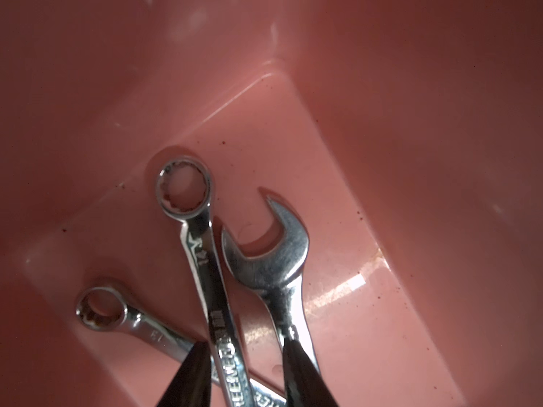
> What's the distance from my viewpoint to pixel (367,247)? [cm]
10.5 centimetres.
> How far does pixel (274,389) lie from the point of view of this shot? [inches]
4.2 inches.
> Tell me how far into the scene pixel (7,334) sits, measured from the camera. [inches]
3.2 inches.
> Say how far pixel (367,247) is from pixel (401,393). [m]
0.070 metres.
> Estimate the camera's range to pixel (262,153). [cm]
9.6 centimetres.
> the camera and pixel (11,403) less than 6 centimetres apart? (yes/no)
No.
